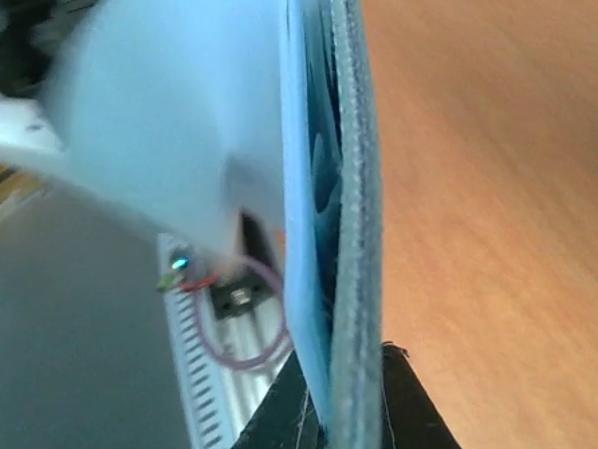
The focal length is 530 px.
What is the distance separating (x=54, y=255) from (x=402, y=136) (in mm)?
468

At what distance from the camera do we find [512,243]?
394 mm

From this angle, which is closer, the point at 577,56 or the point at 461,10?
the point at 577,56

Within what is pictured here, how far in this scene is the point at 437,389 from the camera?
1.246ft

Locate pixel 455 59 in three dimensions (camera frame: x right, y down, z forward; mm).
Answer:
(154, -163, 500)

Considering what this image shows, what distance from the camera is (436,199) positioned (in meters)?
0.45

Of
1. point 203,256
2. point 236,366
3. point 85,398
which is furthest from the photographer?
point 85,398

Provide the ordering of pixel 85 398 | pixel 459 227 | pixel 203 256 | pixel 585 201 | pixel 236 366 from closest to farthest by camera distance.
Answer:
1. pixel 585 201
2. pixel 459 227
3. pixel 236 366
4. pixel 203 256
5. pixel 85 398

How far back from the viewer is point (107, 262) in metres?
0.63

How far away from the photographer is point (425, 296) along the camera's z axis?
41.4cm

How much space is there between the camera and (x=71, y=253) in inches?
26.59

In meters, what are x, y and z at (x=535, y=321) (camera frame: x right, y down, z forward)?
(0.166, 0.068, 0.363)

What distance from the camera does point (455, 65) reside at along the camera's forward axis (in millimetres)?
497

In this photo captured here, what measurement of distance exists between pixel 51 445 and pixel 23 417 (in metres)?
0.06

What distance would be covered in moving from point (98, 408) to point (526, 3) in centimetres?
57.4

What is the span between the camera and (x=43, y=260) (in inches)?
27.53

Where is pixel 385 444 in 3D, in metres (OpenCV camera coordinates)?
(0.011, 0.027, 0.067)

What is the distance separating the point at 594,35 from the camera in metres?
0.43

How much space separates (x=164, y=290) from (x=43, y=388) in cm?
17.8

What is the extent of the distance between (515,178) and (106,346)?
0.44 meters

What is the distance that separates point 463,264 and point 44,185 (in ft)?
2.05

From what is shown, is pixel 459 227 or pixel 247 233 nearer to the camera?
pixel 459 227

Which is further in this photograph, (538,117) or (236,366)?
(236,366)
